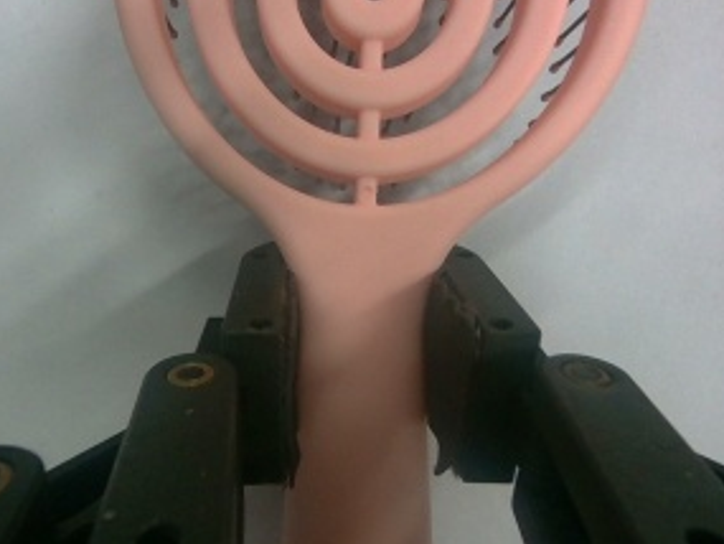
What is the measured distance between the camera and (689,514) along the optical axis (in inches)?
1.77

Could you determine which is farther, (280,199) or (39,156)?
(39,156)

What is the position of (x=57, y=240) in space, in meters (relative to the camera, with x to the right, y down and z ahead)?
(-0.061, -0.006, 0.103)

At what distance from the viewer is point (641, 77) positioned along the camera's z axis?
0.12m

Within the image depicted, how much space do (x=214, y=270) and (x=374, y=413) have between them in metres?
0.05

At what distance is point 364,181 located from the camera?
0.07 meters

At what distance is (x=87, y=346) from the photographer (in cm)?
10.4

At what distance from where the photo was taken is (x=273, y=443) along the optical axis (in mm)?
66

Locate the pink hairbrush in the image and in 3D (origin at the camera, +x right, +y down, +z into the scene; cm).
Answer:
[364,334], at (0.0, 0.9, 7.6)

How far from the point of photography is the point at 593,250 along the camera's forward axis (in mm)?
115

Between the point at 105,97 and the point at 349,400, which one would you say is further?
the point at 105,97

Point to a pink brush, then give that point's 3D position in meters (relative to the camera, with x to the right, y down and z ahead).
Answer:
[364,118], at (0.000, -0.020, 0.071)

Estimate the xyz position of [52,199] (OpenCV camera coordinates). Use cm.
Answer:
(-6.2, -1.4, 10.3)

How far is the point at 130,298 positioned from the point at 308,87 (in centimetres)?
6.0

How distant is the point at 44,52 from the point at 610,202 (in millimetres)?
117

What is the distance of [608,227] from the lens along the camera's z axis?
0.12m

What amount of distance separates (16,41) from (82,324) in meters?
0.06

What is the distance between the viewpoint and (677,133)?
117 mm
